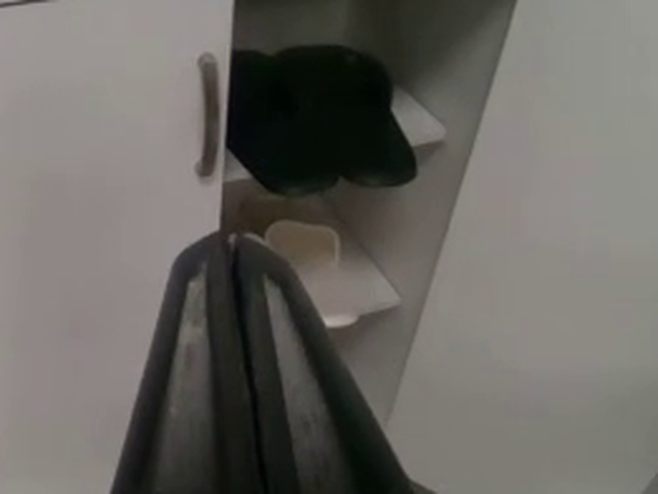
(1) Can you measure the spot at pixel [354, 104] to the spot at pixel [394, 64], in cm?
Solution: About 10.4 centimetres
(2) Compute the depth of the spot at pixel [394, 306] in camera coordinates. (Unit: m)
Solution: About 0.921 metres
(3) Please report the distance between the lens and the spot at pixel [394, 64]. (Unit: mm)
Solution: About 832 millimetres
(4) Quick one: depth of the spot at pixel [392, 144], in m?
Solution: About 0.720 metres
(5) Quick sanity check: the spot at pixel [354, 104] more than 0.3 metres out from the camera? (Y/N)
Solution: Y
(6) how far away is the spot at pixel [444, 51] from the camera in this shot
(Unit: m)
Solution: About 0.759 metres
